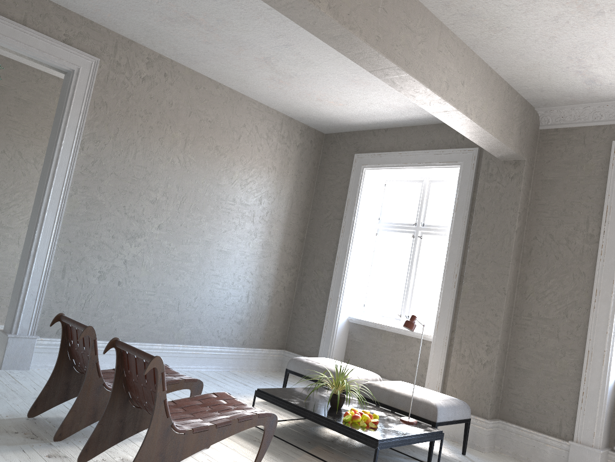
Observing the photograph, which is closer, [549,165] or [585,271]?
[585,271]

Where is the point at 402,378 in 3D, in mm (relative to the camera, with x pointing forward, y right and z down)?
(6079, 818, 1678)

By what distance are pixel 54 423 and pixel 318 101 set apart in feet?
13.7

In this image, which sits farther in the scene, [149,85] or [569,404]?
[149,85]

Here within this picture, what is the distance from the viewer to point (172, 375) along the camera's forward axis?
13.2ft

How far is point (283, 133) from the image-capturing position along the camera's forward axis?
271 inches

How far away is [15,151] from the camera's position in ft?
22.2

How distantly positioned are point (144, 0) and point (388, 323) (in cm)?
435

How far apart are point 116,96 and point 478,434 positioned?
15.6ft

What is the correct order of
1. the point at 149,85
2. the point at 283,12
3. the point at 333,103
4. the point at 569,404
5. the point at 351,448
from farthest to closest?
the point at 333,103 → the point at 149,85 → the point at 569,404 → the point at 351,448 → the point at 283,12

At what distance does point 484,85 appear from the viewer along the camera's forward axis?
14.7 ft

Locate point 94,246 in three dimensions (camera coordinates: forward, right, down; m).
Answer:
(5.22, -2.32, 0.15)

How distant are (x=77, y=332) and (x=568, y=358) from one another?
13.2 feet

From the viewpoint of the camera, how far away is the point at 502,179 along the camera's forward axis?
17.3 feet

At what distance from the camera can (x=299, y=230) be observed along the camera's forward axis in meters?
7.20

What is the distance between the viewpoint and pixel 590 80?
14.6 feet

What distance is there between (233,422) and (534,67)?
358 cm

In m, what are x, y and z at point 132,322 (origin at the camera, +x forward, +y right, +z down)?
(5.55, -2.07, 0.96)

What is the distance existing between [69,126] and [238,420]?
3337 millimetres

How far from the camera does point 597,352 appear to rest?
4554 millimetres

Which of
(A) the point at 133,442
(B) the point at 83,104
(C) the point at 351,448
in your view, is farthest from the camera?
(B) the point at 83,104

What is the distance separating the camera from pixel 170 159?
576 centimetres

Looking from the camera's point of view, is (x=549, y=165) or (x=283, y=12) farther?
(x=549, y=165)
